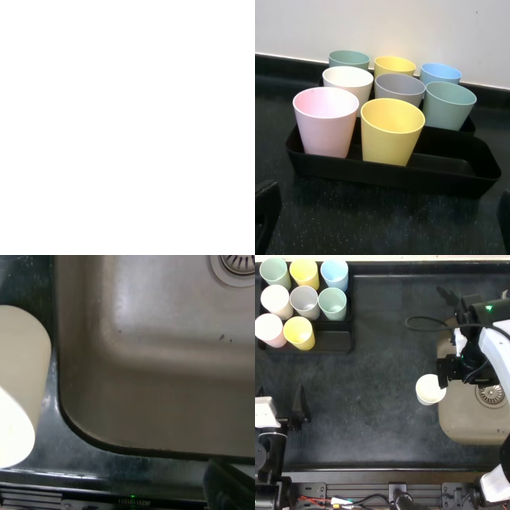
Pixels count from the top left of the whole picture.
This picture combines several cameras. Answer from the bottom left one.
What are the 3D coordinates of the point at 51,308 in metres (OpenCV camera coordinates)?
(-0.053, -0.051, 0.155)

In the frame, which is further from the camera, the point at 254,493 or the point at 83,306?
the point at 83,306

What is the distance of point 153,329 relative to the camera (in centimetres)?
34.9

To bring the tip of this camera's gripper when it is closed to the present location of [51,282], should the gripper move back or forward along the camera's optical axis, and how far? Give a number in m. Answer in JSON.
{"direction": "forward", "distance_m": 0.048}

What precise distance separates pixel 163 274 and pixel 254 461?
243mm

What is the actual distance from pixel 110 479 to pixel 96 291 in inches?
9.44

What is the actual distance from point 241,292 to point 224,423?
0.176 meters

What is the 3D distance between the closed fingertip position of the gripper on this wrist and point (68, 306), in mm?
141

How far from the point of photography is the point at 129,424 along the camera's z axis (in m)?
0.286

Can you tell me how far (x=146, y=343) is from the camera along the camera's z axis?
35.8cm

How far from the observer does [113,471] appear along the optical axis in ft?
0.888

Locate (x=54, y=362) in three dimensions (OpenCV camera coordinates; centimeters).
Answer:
(-5.8, -1.6, 17.8)

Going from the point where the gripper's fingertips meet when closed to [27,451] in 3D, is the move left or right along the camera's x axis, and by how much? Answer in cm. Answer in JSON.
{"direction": "left", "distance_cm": 4.0}

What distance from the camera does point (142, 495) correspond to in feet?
0.968

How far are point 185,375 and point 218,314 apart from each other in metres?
0.097

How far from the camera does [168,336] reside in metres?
0.355

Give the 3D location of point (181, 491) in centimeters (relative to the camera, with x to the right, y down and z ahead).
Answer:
(6.6, 13.4, 29.3)

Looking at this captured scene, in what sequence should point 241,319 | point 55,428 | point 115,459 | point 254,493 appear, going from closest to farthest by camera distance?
point 254,493
point 55,428
point 115,459
point 241,319

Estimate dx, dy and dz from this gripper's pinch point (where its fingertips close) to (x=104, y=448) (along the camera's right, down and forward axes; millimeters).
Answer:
(-13, 41, 151)

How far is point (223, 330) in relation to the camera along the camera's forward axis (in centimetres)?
35.8

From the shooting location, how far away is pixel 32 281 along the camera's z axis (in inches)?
5.64

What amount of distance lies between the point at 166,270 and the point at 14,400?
0.899 ft

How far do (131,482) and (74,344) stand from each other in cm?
17.8

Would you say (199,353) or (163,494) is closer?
(163,494)

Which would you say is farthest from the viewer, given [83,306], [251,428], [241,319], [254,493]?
[241,319]

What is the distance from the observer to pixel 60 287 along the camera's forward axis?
0.155 meters

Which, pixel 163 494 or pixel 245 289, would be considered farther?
pixel 245 289
